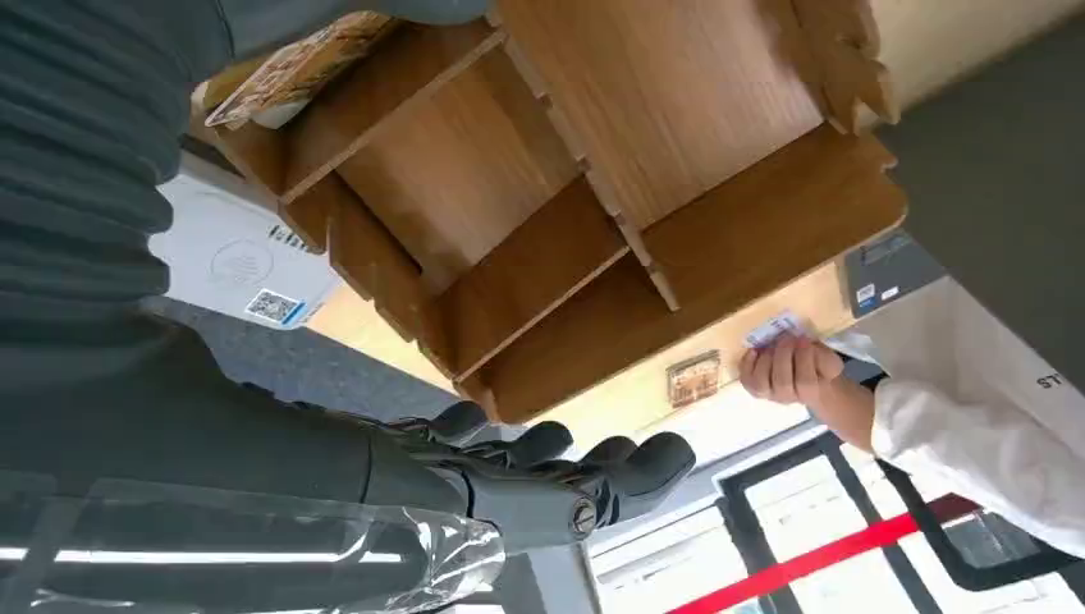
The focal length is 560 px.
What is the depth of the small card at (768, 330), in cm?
55.0
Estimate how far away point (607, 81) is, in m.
0.23
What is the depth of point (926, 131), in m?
0.34
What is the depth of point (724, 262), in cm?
23.9
